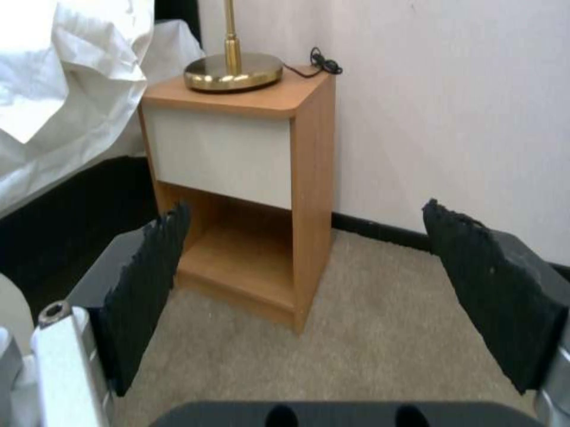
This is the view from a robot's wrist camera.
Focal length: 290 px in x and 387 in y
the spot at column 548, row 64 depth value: 65.0 cm
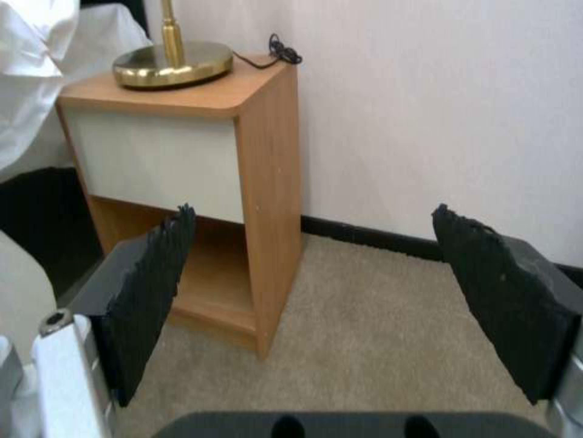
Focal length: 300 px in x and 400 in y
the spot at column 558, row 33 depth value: 58.6 cm
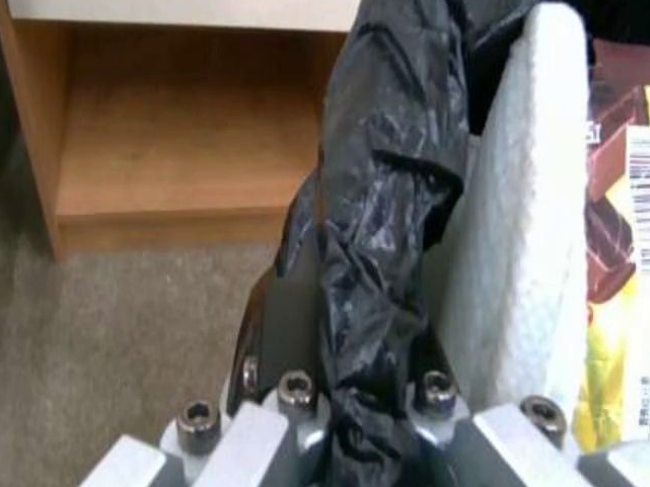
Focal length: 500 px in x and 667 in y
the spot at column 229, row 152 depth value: 68.5 cm
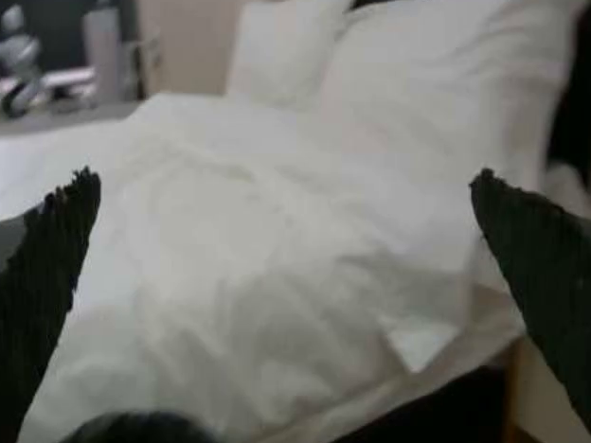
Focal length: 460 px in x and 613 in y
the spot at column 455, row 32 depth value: 100.0 cm
